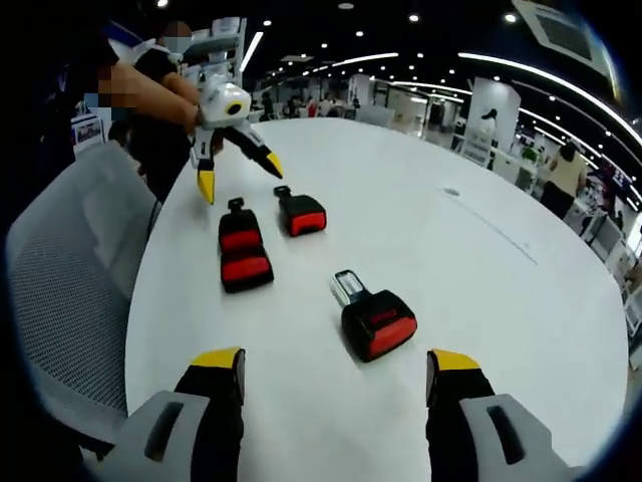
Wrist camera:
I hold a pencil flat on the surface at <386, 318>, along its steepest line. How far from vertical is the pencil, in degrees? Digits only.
79

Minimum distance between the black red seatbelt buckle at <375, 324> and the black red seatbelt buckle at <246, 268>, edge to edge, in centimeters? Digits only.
5.8

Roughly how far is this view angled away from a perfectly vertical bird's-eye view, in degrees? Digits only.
52

